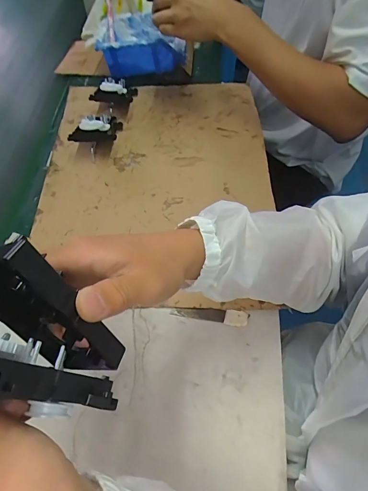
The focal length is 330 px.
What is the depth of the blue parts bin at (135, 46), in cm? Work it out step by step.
Edge pixels: (95, 46), (186, 46)
Real size ≈ 20.7 cm
Apparent size = 186 - 95 = 91 px
Distance from the camera = focal length × real size / apparent size = 330 × 20.7 / 91 = 75.1 cm
